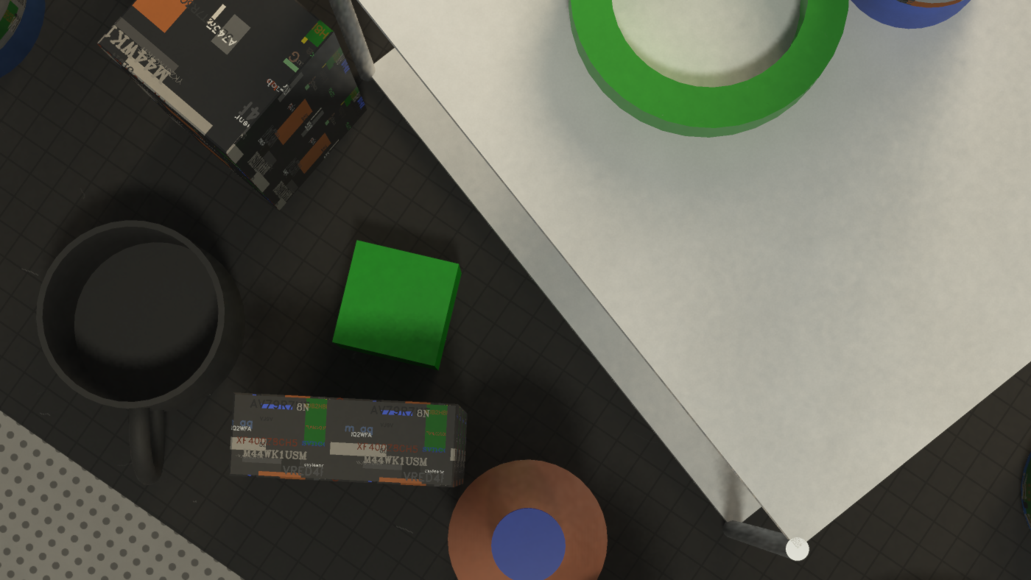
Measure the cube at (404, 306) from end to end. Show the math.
Actual span: about 5.3 cm
Edges: (344, 292), (450, 317)
Span in the image = sqrt((450 - 344)^2 + (317 - 292)^2) = 109 px
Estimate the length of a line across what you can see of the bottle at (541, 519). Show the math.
Actual span: about 6.6 cm
Edges: (451, 519), (604, 519)
Span in the image = 604 - 451 = 153 px
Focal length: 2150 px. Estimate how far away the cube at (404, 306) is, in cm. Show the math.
Depth = focal length * actual span / span in the image = 2150 * 5.3 / 109 = 104.5 cm
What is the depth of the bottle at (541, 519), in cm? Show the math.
Depth = focal length * actual span / span in the image = 2150 * 6.6 / 153 = 92.7 cm
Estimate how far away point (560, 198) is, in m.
0.845
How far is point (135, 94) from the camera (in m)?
1.109
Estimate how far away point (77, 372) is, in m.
1.059
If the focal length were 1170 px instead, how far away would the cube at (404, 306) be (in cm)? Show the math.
Depth = focal length * actual span / span in the image = 1170 * 5.3 / 109 = 56.9 cm
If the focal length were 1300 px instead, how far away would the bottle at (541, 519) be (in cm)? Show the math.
Depth = focal length * actual span / span in the image = 1300 * 6.6 / 153 = 56.1 cm
